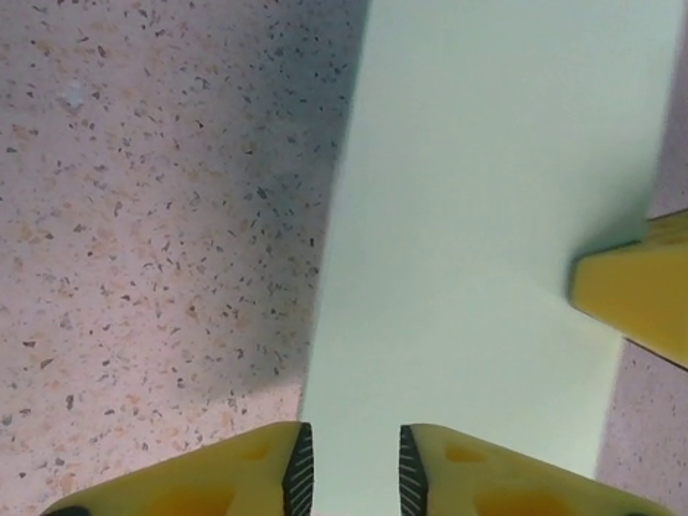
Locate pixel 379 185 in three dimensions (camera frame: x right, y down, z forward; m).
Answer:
(0.010, -0.021, 0.162)

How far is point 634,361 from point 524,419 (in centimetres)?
26.5

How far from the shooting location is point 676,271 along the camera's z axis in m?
0.149

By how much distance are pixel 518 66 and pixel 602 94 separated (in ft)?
0.089

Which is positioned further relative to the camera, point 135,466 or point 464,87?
point 135,466

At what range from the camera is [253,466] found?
0.073 m

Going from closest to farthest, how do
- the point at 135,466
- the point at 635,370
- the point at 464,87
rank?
the point at 464,87 → the point at 135,466 → the point at 635,370

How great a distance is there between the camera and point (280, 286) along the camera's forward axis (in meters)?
0.224

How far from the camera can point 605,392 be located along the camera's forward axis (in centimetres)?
17.6

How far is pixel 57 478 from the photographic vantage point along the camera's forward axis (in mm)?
175

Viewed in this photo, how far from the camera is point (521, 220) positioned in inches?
6.58

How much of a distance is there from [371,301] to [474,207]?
0.040 meters

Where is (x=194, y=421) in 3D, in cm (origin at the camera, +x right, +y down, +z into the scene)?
(-5.2, 5.7, 20.2)

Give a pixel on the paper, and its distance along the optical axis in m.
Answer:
[511, 153], 0.164 m

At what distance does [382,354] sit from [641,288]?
0.243ft

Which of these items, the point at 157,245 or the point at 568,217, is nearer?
the point at 568,217

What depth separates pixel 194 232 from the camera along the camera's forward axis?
20.3 centimetres

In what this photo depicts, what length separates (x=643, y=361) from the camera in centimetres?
40.0
